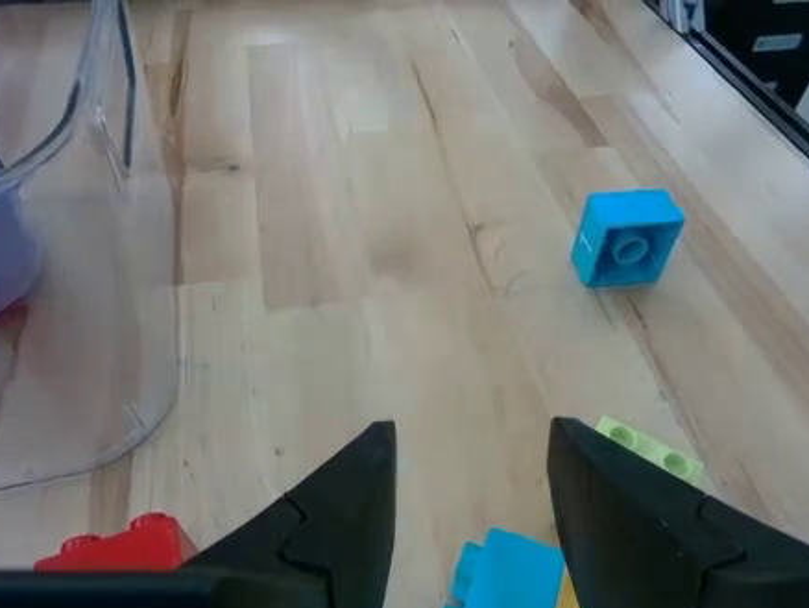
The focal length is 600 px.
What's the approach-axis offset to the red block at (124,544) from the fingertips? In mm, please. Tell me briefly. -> 18mm in the pointing direction.
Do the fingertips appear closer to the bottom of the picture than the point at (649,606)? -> No.
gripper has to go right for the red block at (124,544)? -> No
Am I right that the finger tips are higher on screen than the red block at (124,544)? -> Yes.
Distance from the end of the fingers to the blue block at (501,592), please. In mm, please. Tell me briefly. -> Estimated at 47mm.
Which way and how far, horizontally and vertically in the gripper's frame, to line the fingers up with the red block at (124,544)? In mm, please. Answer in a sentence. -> Move the gripper 80mm to the left and 38mm down.
